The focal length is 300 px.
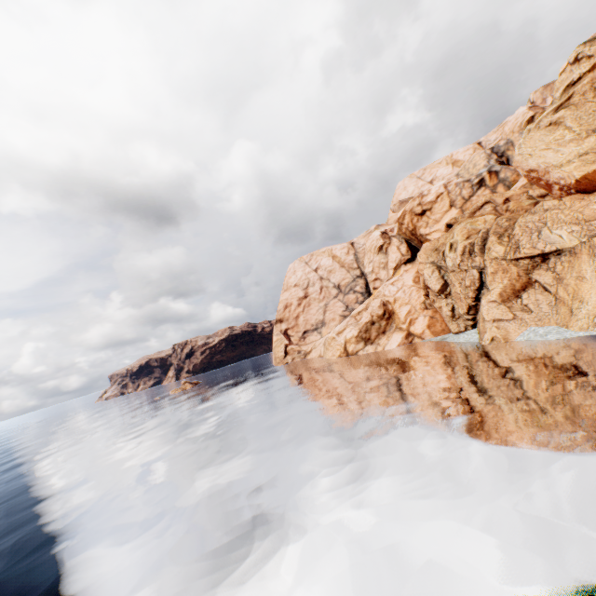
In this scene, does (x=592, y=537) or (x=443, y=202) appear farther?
(x=443, y=202)

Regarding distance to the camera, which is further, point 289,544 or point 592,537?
point 289,544

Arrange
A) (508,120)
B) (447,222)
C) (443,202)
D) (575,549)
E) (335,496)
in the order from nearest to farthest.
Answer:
1. (575,549)
2. (335,496)
3. (447,222)
4. (443,202)
5. (508,120)

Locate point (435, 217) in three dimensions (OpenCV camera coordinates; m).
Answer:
(25.83, -15.15, 56.03)

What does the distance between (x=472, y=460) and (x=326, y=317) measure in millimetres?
64989

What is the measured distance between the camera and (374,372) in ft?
115

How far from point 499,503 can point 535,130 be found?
45008 millimetres

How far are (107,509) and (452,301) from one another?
4101cm

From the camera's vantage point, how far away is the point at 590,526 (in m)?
8.54

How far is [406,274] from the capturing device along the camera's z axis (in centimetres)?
5734

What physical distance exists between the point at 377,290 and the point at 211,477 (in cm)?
4817

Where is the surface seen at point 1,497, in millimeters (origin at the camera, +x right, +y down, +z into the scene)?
(-29284, 19722, 29422)

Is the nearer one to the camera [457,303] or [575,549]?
[575,549]

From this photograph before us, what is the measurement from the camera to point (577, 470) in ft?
35.3

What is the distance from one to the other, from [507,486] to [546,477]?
4.66ft

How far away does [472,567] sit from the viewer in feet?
27.5

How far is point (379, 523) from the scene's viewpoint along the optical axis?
1107 cm

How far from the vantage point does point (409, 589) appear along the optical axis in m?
8.33

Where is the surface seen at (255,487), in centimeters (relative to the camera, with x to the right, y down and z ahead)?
(-234, 1047, 1647)

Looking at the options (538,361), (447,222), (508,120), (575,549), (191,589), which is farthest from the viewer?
(508,120)

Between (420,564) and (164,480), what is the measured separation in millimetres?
18789

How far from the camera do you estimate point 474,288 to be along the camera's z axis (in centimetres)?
3638

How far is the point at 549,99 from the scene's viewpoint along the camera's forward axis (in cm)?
5566
